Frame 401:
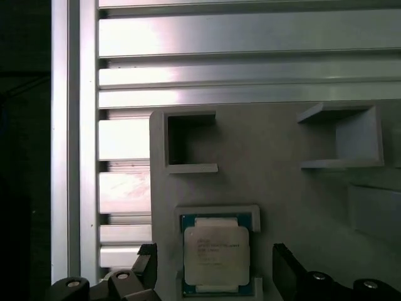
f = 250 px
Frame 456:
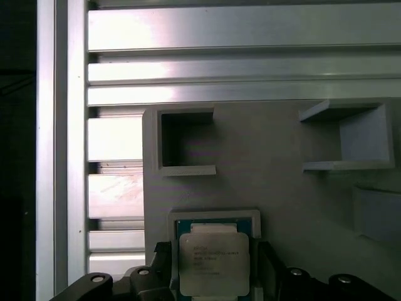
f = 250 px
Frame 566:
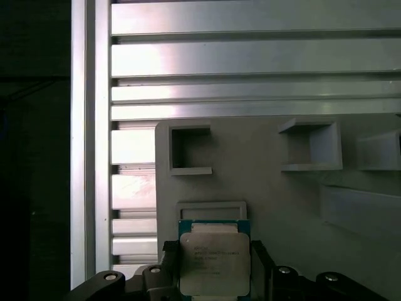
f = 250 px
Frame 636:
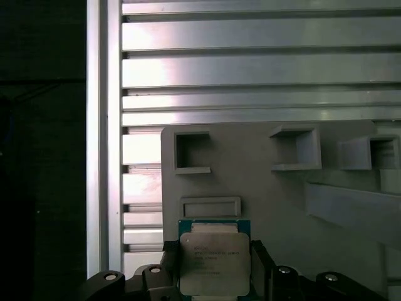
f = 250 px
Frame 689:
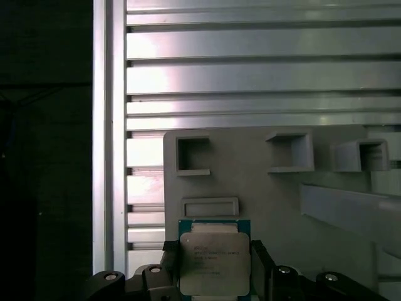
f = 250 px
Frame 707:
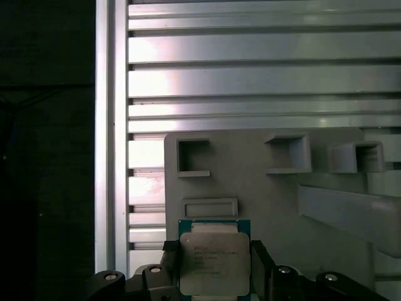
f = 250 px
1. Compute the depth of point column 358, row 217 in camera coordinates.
160mm, roughly.
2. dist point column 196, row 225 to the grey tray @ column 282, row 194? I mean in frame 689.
I get 132mm.
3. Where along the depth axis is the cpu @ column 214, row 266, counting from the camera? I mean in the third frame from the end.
The cpu @ column 214, row 266 sits about 147mm away.
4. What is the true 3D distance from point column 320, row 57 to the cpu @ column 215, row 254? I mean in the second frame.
Just about 155mm.
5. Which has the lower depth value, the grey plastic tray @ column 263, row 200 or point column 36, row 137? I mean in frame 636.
Going with the grey plastic tray @ column 263, row 200.
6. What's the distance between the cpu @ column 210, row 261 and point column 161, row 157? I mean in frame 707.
The distance is about 147mm.
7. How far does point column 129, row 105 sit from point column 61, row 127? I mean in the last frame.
Roughly 1002mm in a straight line.
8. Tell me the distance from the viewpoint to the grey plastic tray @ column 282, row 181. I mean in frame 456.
About 168mm from the camera.
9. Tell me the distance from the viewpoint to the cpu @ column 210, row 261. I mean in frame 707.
The camera is 149mm from the cpu @ column 210, row 261.
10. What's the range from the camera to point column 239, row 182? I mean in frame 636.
Depth: 246mm.
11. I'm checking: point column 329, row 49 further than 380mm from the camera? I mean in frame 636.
no
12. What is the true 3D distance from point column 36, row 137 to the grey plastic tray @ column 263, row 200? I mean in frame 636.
Roughly 1165mm in a straight line.
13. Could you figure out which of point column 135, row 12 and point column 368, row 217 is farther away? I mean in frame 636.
Point column 135, row 12 is the more distant one.
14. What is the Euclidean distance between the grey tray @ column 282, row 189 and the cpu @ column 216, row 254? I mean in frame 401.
65mm or so.
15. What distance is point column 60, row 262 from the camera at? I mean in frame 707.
The camera is 1073mm from point column 60, row 262.
